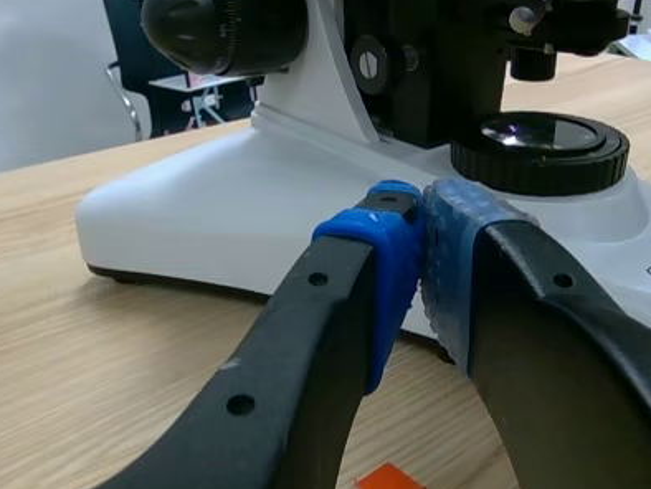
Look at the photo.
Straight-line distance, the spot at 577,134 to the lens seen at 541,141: 0.6 inches.
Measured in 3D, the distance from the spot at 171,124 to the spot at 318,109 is 42.5 inches.
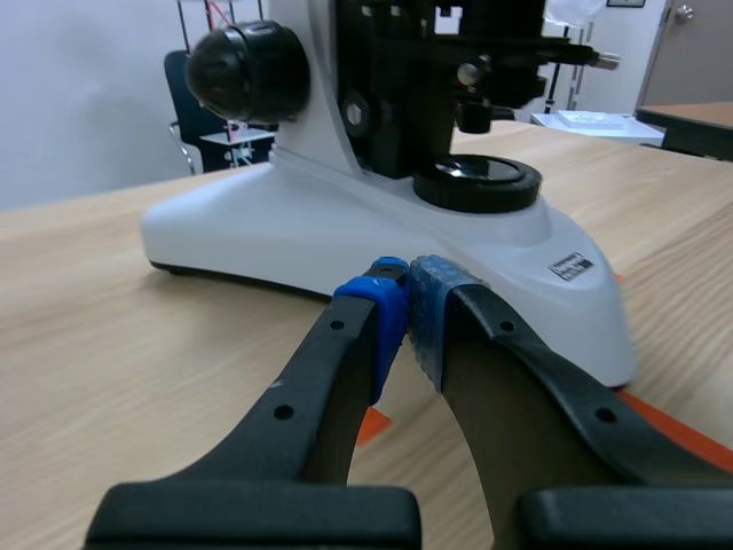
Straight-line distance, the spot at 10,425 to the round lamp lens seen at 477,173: 9.4 inches.
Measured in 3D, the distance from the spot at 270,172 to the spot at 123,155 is 59.2 inches.
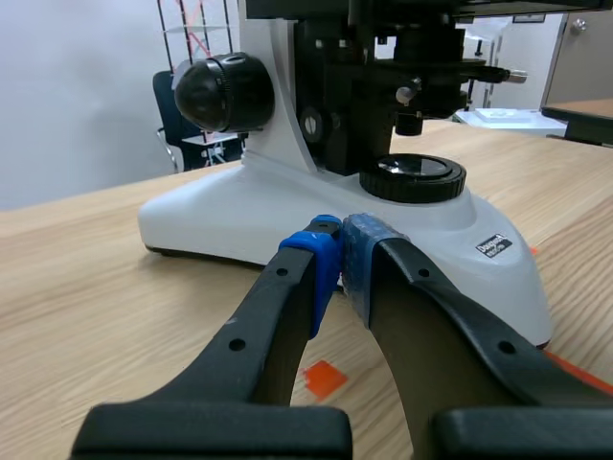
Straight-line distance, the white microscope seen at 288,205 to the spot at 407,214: 3.2 inches.
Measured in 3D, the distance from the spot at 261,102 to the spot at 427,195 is 5.1 inches.
